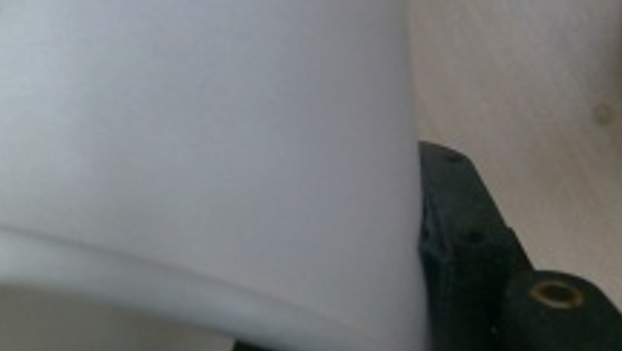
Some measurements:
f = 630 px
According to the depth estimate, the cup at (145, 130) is 2.5 inches from the camera.
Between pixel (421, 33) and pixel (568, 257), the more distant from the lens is pixel (421, 33).
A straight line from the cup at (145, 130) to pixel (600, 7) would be 6.3 inches long.
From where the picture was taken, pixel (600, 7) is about 7.0 inches away.
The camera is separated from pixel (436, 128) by 7.4 inches.
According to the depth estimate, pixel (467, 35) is 7.5 inches from the camera.
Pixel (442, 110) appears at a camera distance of 7.4 inches.
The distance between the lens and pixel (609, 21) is 7.0 inches.
